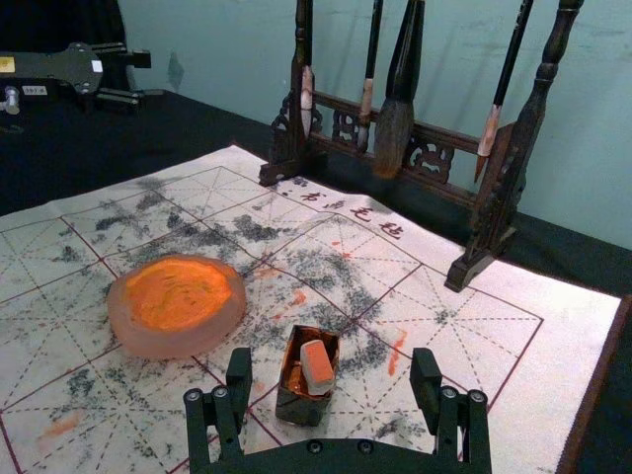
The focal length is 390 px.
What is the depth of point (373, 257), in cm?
33.9
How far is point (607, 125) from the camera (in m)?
0.348
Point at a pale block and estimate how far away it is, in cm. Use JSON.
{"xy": [323, 377], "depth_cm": 17.2}
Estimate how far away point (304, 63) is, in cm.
39.4
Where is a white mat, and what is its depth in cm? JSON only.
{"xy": [574, 295], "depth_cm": 30.1}
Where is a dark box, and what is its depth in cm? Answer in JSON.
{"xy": [300, 407], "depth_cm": 19.6}
